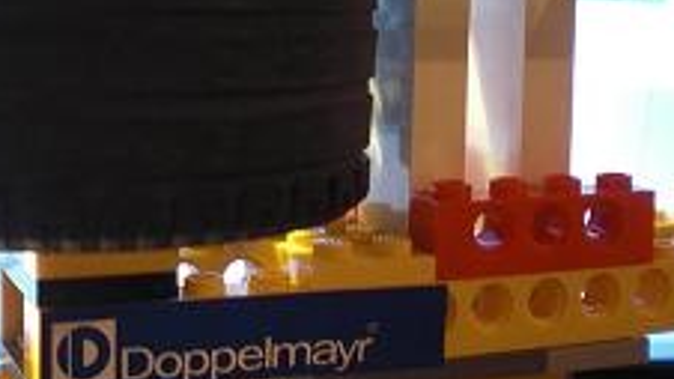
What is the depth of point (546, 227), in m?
0.163
